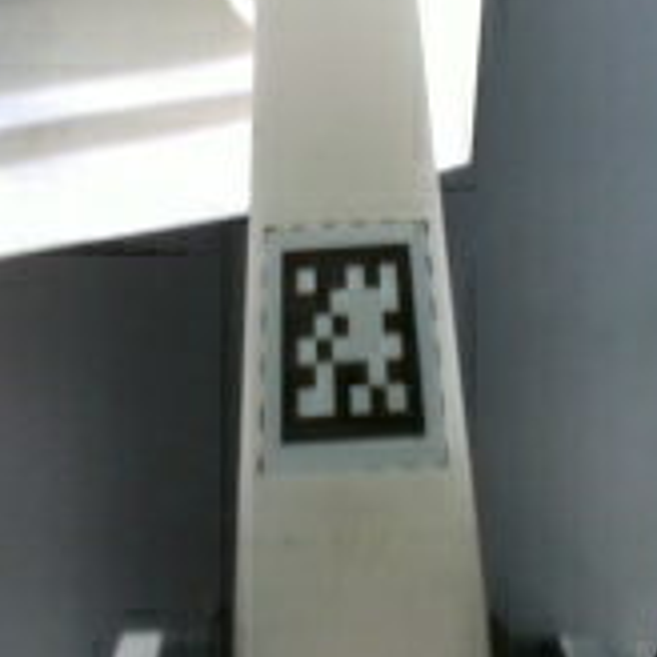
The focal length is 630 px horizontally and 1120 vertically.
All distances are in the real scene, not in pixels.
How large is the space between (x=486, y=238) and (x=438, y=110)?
7.3 centimetres

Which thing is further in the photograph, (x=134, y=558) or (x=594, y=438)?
(x=134, y=558)

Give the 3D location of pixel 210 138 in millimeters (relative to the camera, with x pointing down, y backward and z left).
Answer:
(-30, -180, 34)

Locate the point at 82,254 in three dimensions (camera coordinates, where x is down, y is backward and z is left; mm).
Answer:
(-16, -240, 93)

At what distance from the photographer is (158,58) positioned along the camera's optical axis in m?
0.176

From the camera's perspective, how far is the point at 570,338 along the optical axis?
27.2 cm

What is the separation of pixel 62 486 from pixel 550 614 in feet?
0.935

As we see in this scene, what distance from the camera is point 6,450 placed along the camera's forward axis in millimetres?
295

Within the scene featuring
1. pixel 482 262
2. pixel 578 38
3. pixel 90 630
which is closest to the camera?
pixel 578 38

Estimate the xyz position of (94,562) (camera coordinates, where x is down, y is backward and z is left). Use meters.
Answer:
(0.072, -0.344, 0.128)

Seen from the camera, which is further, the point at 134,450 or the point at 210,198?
the point at 134,450

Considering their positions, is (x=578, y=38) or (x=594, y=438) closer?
(x=578, y=38)

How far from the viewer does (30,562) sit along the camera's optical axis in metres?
0.342

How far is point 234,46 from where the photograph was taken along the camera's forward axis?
177mm

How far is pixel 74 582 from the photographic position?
13.91 inches

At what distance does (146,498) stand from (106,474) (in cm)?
2.1

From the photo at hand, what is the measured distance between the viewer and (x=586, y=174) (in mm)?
231

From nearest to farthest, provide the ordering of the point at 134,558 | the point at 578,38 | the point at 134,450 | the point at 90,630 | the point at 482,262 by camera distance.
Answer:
the point at 578,38 < the point at 482,262 < the point at 134,450 < the point at 134,558 < the point at 90,630

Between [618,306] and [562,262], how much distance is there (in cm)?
3.2

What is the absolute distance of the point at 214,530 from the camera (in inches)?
13.09

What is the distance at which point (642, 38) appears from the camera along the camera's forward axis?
20.6cm

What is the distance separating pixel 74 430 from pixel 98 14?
0.140 metres

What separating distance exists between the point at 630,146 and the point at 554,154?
27 millimetres
